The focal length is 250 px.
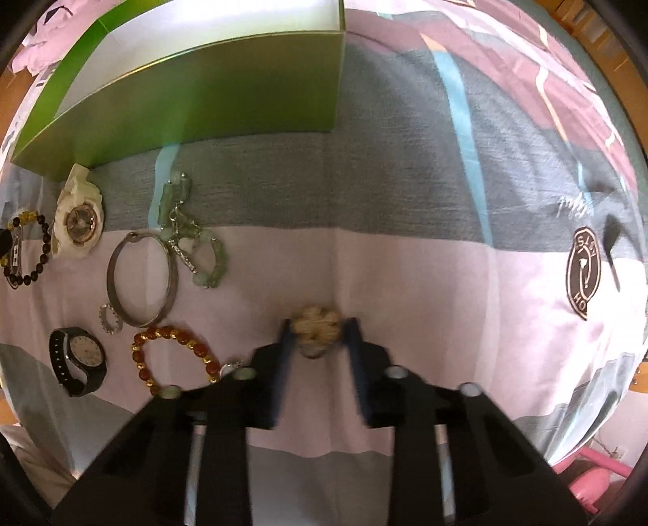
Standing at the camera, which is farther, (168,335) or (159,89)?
(168,335)

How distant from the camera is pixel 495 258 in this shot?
0.418ft

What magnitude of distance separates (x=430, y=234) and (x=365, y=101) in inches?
3.72

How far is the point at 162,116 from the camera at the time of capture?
0.099 m

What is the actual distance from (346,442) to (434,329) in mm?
84

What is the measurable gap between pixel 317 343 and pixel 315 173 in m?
0.089

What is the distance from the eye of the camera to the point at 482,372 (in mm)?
122

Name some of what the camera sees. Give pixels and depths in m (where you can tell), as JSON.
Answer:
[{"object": "green wall", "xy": [203, 94], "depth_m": 0.089}, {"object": "white watch", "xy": [79, 219]}, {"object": "jade bracelet", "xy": [190, 234]}, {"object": "black watch", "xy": [79, 359]}, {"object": "small sparkly ring", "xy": [109, 319]}, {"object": "amber bead bracelet", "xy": [173, 355]}]

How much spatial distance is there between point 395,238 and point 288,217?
0.057 m

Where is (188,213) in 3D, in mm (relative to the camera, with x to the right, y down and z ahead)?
(-76, -30, 128)

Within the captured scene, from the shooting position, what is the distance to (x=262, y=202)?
129mm

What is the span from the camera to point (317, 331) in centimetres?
11.4

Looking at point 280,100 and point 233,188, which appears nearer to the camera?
point 280,100

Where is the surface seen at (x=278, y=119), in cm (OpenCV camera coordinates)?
(-2.3, -7.9, 11.9)

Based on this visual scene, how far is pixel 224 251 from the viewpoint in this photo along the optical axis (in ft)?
0.415

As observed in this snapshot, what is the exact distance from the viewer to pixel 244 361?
122 millimetres

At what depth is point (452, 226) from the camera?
128 millimetres

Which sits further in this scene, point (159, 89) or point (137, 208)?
point (137, 208)
